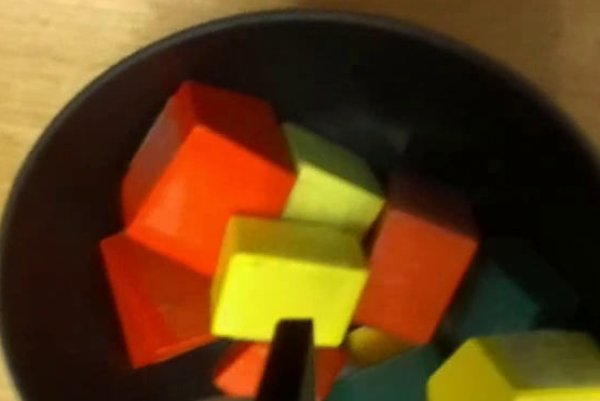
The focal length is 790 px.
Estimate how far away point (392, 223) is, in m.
0.218
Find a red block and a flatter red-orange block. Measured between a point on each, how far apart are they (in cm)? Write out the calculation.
Red block: pixel (161, 293), depth ~ 22.9 cm
Flatter red-orange block: pixel (208, 174), depth ~ 20.8 cm
Gap in the image plane ~ 3.7 cm
Depth gap = 22.9 - 20.8 = 2.1 cm
Straight-line distance = sqrt(gap in the image plane**2 + depth gap**2) = sqrt(3.7**2 + 2.1**2) = 4.3 cm
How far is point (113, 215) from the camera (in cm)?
23.8
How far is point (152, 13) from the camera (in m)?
0.234
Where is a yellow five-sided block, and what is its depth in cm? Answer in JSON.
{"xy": [530, 392], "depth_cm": 18.7}
